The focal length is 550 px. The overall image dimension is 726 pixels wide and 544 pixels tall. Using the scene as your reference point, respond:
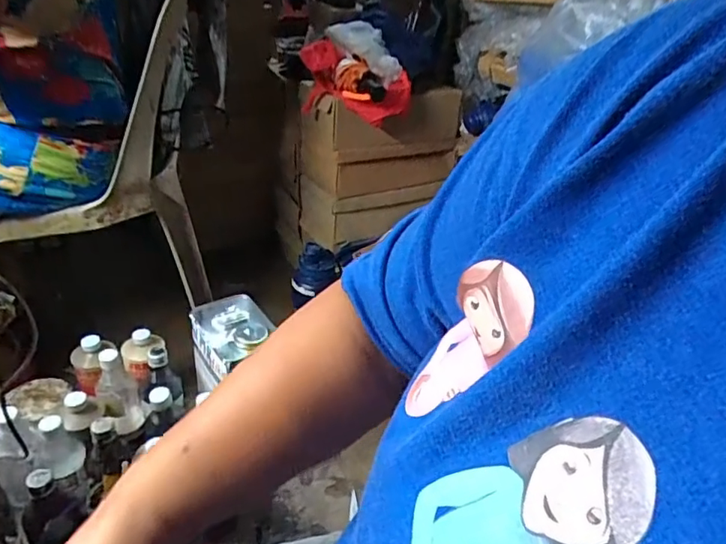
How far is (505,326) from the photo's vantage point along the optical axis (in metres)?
0.21

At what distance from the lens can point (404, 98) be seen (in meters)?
1.10

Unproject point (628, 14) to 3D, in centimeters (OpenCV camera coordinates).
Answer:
(36.3, -35.3, 75.0)

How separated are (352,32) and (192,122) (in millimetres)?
376

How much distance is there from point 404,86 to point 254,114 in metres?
0.32

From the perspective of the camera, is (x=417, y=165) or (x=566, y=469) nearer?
(x=566, y=469)

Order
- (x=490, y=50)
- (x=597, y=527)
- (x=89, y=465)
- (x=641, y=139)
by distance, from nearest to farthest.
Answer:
(x=597, y=527) < (x=641, y=139) < (x=89, y=465) < (x=490, y=50)

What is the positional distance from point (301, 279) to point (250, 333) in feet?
0.56

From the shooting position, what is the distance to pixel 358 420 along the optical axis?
1.160ft

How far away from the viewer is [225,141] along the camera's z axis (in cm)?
115.0

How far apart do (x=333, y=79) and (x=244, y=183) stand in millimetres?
370

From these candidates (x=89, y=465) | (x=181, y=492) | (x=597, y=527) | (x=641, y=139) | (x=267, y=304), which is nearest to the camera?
(x=597, y=527)

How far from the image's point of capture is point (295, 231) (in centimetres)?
150.8

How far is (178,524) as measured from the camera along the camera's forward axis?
292 mm

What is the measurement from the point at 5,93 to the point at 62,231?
214mm

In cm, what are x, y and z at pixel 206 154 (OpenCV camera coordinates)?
(-32.0, -24.0, 112.0)

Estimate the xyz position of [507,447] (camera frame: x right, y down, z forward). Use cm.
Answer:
(4.9, 6.0, 18.7)

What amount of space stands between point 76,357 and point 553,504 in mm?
951

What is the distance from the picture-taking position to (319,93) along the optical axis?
1.05 meters

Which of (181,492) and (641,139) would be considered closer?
(641,139)

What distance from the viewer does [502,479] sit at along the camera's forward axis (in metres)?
0.18

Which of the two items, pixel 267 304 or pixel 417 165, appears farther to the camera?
pixel 267 304

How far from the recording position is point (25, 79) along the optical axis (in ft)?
2.49
